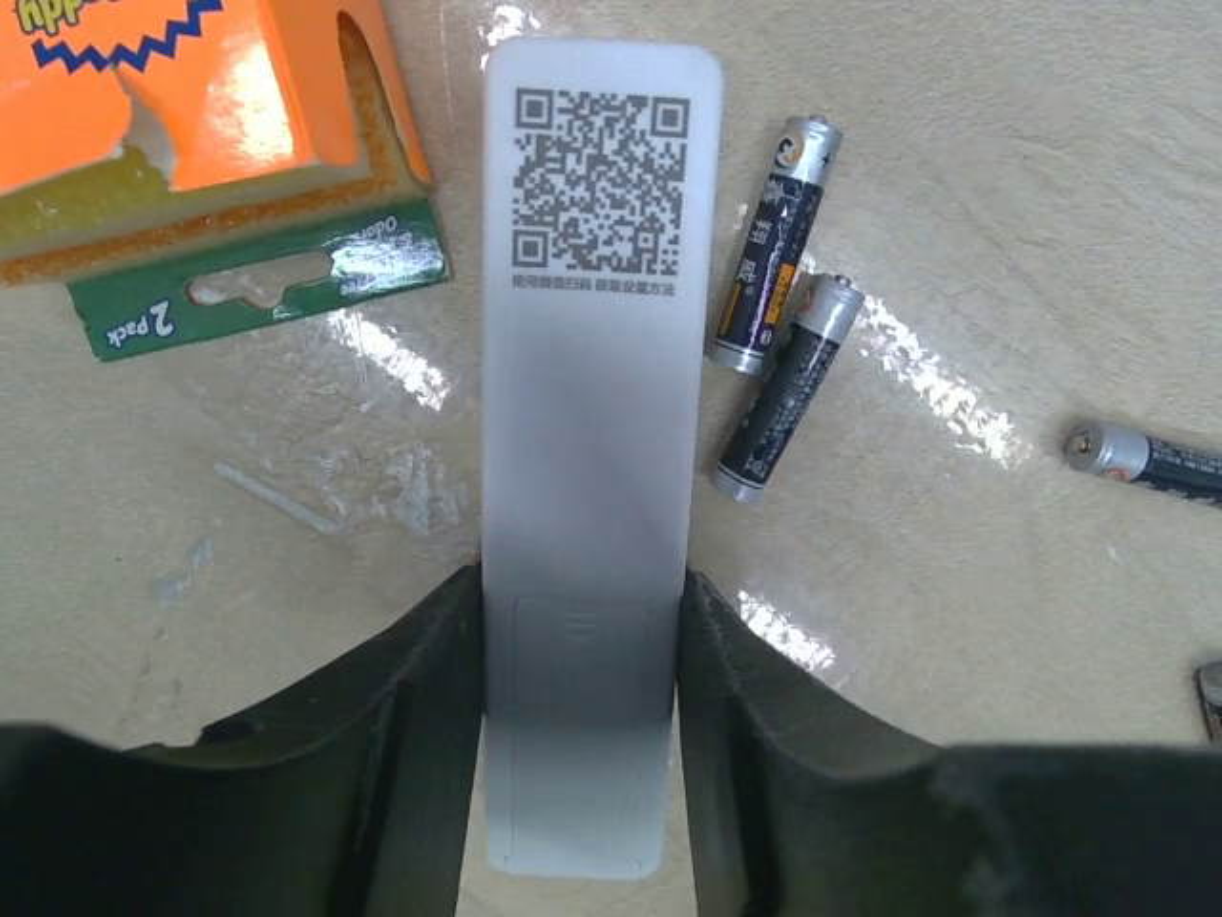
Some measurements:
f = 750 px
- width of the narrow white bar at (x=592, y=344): 3 cm
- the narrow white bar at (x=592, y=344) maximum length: 15 cm
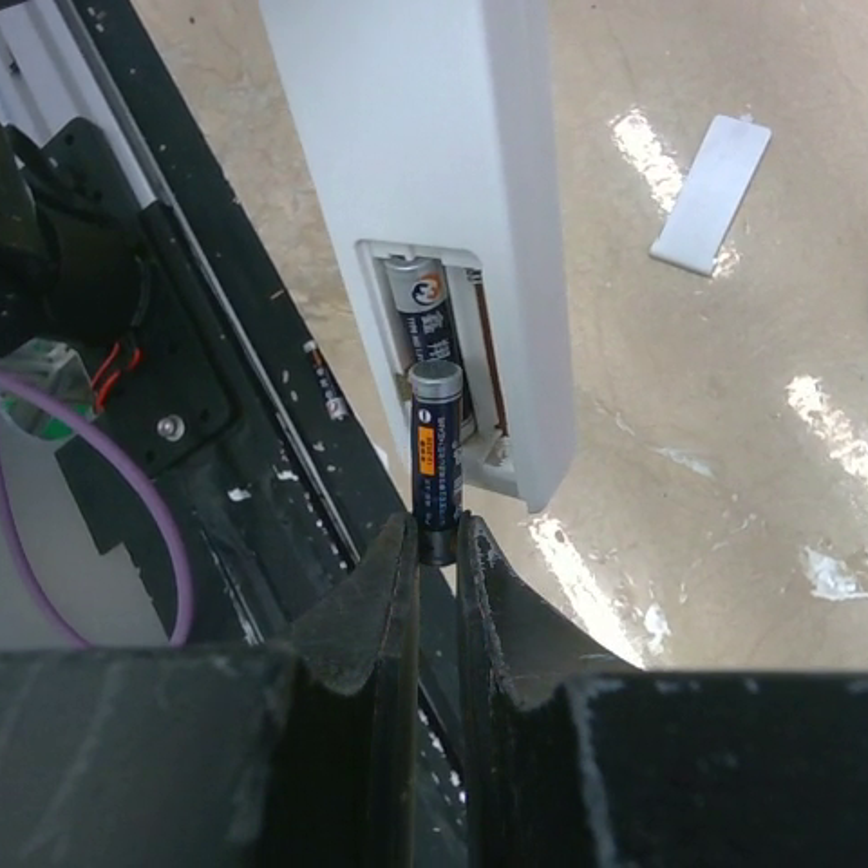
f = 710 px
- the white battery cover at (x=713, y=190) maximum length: 6 cm
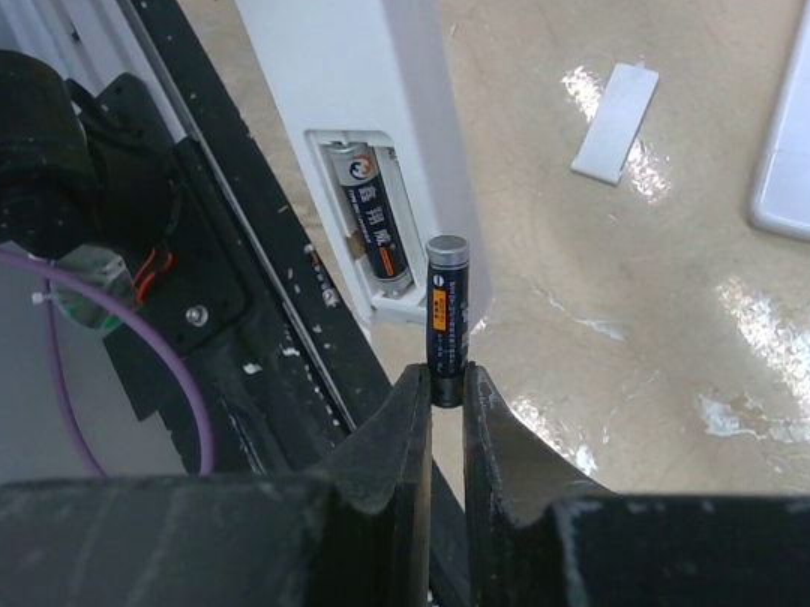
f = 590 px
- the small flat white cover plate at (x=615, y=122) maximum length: 6 cm
